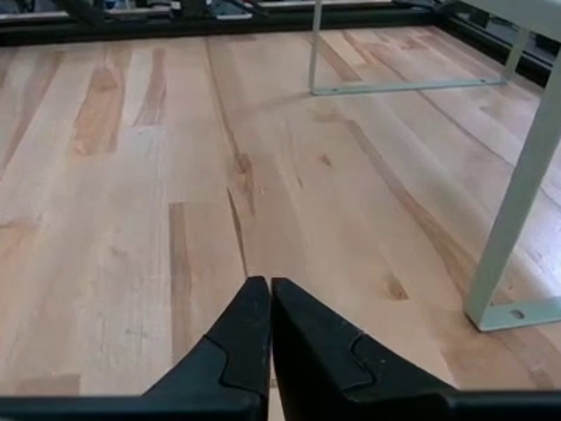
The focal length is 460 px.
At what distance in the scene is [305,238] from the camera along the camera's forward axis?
298 mm

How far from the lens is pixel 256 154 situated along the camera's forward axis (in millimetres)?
385

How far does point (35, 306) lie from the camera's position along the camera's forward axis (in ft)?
0.78

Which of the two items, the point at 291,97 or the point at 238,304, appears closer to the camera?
the point at 238,304

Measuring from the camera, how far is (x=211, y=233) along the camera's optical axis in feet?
0.98

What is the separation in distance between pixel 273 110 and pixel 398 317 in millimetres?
268

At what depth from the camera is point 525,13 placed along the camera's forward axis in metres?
0.19

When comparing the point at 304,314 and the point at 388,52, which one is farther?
the point at 388,52

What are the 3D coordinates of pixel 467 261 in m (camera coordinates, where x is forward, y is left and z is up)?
(0.290, -0.113, -0.031)

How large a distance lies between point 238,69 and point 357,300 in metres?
0.38

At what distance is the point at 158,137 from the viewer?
402 millimetres

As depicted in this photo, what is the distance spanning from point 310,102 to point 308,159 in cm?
11.7

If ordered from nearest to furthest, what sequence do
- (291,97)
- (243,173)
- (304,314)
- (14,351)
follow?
1. (304,314)
2. (14,351)
3. (243,173)
4. (291,97)

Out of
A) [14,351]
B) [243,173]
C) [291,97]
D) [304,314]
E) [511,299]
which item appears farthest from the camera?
[291,97]

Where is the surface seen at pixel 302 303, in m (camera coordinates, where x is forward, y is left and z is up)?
(0.090, -0.004, -0.018)

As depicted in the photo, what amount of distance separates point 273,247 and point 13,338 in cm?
15.6

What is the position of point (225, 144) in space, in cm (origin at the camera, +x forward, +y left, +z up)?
(39.7, 4.8, 5.7)

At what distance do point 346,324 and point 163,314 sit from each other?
17.9cm

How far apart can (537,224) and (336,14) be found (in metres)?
0.49

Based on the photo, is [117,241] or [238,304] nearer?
[238,304]

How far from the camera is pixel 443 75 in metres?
0.55

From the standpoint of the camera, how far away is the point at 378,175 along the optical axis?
365 millimetres

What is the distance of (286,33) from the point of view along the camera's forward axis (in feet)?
2.24
